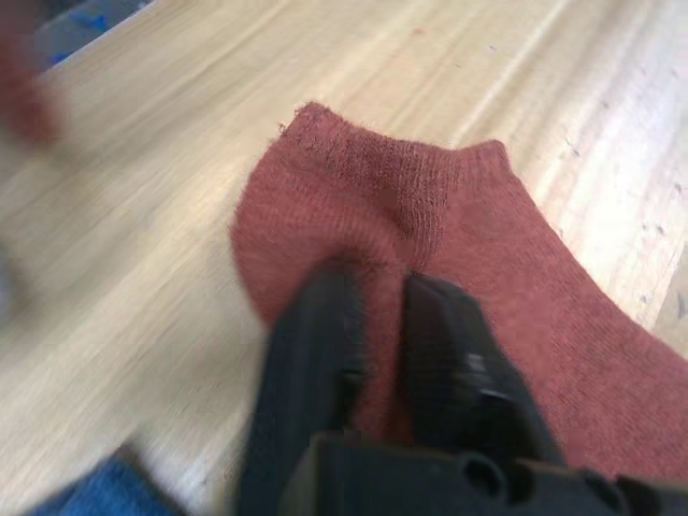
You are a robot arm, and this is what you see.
Operator: Give an estimate of the distance between the spot at [17, 191] and the spot at [657, 52].
(A) 24 cm
(B) 41 cm
Robot: A
Operator: For this image, is the spot at [17, 191] less than 6 cm away from the camera?
(A) No
(B) Yes
Robot: A
Operator: the depth at the spot at [449, 19]?
(A) 35 cm
(B) 17 cm
Robot: B
Operator: Depth check: is the spot at [19, 335] in front of the spot at [168, 114] from the camera's point of view?
(A) No
(B) Yes
Robot: B
